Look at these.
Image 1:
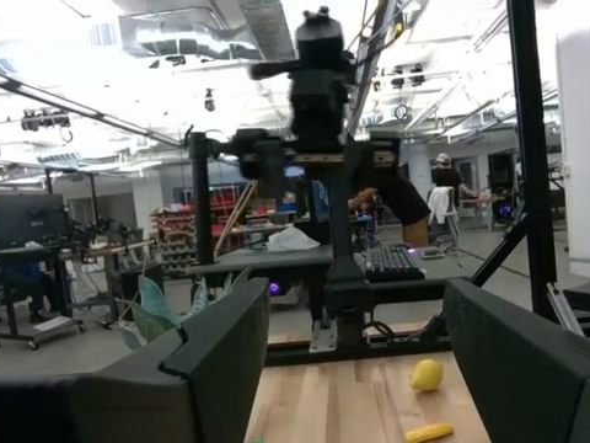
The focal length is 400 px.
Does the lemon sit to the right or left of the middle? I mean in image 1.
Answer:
Right.
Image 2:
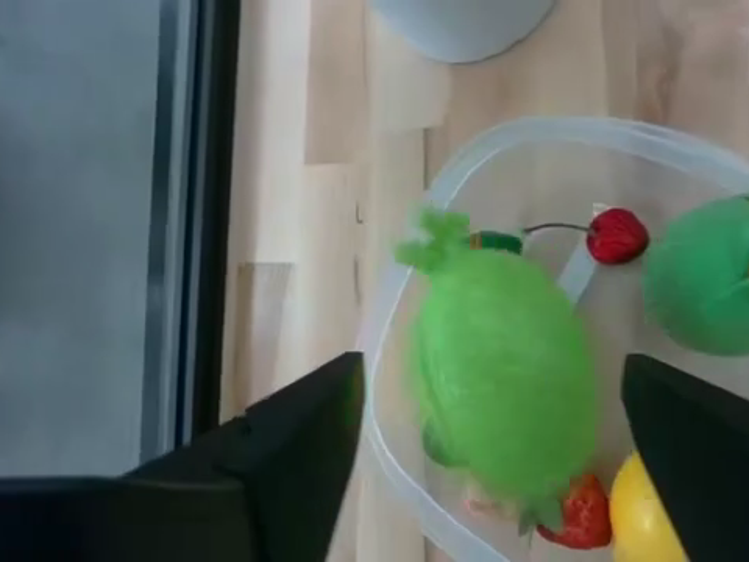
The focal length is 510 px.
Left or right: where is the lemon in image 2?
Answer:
Right.
